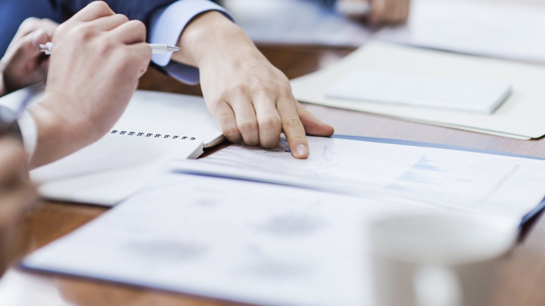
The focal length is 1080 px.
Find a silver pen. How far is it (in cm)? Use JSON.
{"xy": [153, 48], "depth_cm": 91.2}
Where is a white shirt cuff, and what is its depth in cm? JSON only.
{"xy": [173, 30], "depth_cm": 98.6}
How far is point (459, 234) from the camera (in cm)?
61.0
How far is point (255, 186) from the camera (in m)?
0.778
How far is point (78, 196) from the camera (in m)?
0.776
